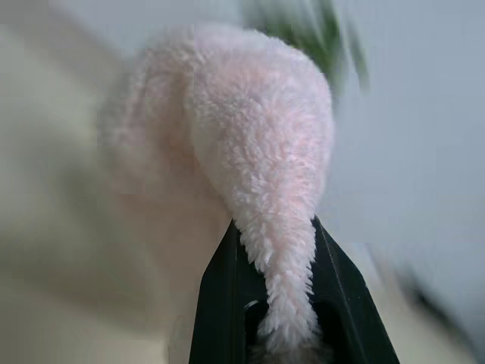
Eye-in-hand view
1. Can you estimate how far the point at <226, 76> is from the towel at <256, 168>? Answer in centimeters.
3.7 centimeters.
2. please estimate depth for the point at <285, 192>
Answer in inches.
2.6 inches.
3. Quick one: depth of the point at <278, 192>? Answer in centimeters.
6.7 centimeters.
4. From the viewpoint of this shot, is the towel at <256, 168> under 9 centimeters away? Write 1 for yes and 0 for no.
1
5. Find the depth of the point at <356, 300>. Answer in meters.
0.059 meters.
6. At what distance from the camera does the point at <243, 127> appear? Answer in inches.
3.0 inches.
